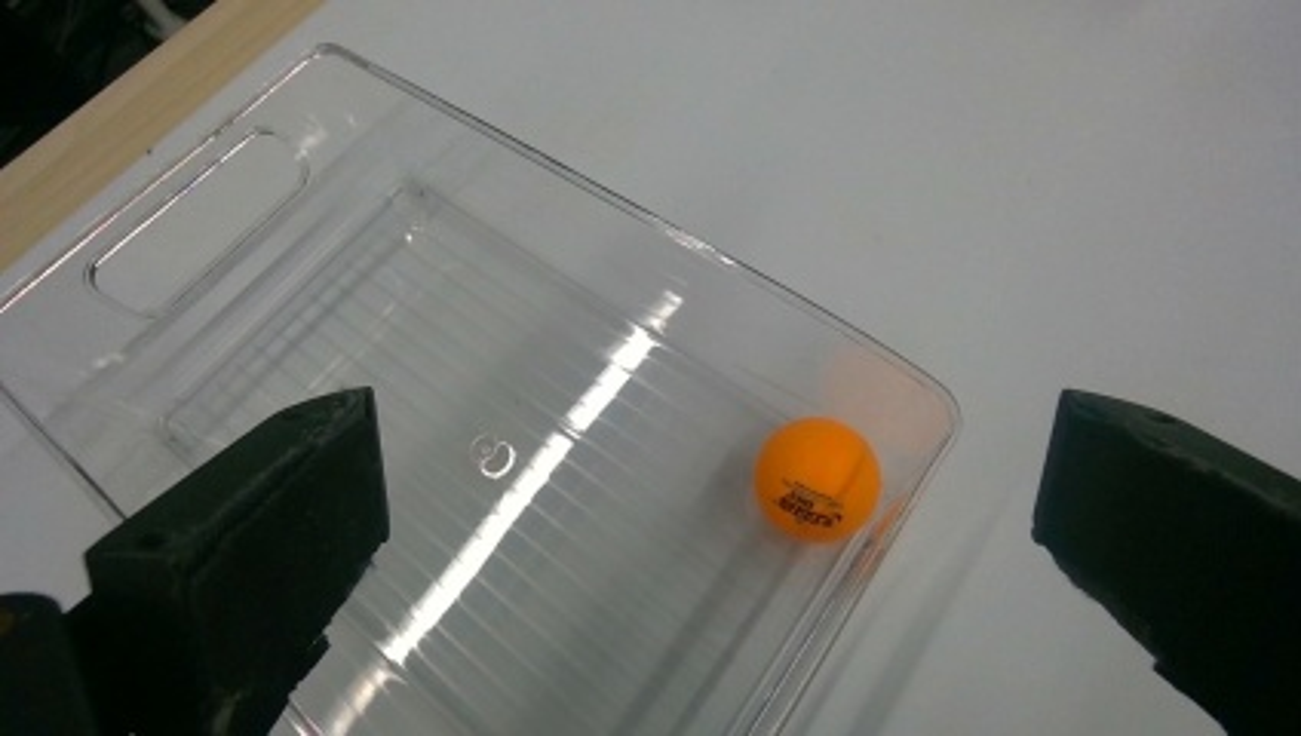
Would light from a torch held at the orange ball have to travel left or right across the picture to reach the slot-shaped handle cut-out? left
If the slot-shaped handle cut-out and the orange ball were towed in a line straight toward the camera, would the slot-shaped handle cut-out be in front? no
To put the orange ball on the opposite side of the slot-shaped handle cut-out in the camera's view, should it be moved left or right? left
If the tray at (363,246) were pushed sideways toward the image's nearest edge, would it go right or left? left
